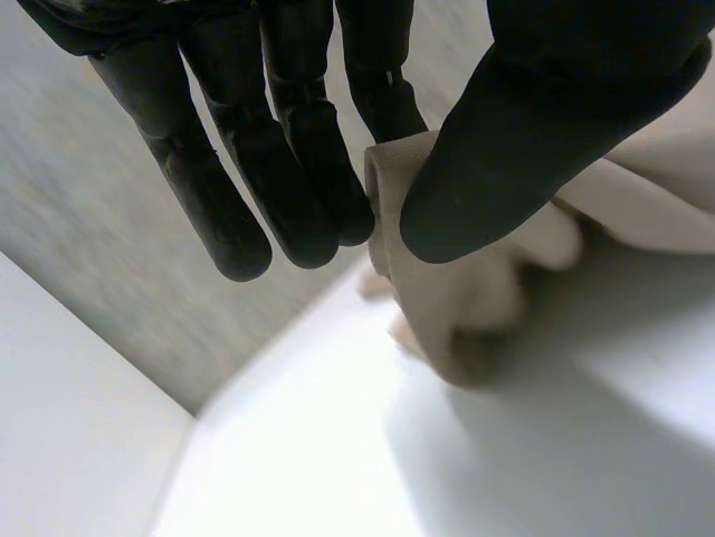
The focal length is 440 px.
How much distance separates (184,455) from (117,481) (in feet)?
0.320

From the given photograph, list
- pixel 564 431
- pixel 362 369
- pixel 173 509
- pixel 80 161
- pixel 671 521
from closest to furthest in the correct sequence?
pixel 671 521, pixel 564 431, pixel 362 369, pixel 173 509, pixel 80 161

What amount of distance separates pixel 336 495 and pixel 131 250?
51.8 cm

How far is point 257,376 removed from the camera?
0.593m

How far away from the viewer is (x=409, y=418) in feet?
0.869

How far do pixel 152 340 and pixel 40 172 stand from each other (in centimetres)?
27.8

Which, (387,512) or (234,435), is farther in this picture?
(234,435)

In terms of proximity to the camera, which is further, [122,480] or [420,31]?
[420,31]

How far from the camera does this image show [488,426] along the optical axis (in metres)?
0.212

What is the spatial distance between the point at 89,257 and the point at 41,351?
0.156 metres

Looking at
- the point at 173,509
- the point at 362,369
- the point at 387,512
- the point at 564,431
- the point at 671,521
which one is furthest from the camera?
the point at 173,509

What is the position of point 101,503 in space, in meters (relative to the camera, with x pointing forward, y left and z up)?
(0.430, 0.255, -0.229)

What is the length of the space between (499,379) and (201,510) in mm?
304

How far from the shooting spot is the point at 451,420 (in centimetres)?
23.6

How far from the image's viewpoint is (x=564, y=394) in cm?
19.3

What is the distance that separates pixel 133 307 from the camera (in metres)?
0.649

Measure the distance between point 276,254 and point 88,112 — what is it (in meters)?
0.318

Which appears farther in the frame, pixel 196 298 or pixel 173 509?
pixel 196 298

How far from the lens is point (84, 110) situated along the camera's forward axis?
0.590 metres

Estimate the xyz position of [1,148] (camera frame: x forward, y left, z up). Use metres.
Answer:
(0.585, 0.480, 0.167)

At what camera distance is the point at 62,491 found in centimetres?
41.0

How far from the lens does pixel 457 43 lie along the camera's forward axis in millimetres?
646

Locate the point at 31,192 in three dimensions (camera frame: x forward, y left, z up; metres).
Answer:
(0.600, 0.451, 0.109)
